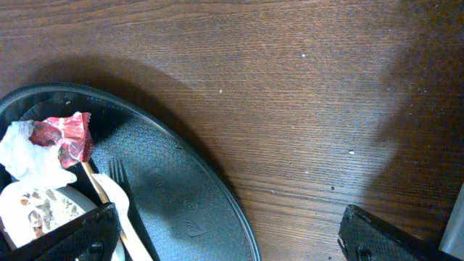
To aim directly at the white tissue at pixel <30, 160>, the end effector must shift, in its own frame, down.
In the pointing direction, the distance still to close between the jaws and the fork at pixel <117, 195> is 5.1 inches.
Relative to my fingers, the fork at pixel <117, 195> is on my left.
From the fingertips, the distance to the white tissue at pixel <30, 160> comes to 9.9 inches.
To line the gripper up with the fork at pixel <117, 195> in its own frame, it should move 4.9 inches left and 3.9 inches down.
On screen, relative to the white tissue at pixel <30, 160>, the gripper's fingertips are lower.
